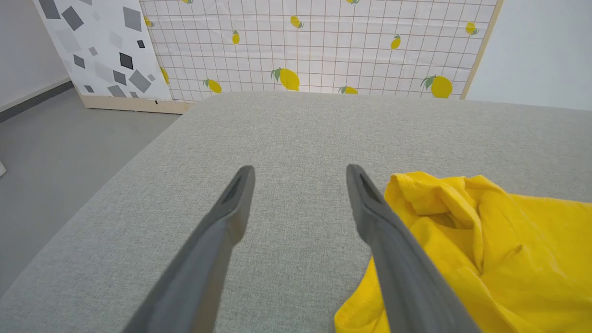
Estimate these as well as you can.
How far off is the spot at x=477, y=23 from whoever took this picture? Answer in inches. 28.4 inches
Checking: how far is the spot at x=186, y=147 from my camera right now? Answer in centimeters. 31.8 centimeters
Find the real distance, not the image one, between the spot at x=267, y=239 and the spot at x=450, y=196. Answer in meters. 0.148 meters
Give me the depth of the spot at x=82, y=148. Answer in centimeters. 92.4 centimeters
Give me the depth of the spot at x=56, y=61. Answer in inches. 49.8 inches
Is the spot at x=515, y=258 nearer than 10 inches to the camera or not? yes
